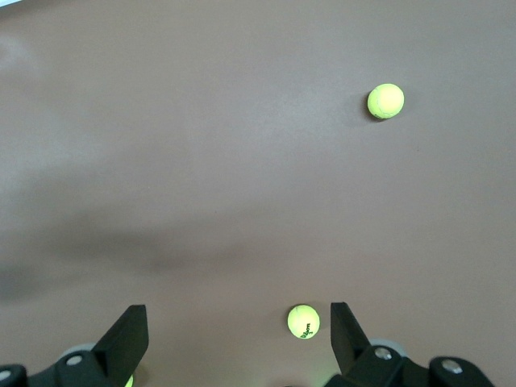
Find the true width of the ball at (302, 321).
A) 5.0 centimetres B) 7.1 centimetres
B
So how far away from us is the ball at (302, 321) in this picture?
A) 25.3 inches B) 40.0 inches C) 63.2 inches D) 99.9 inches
A
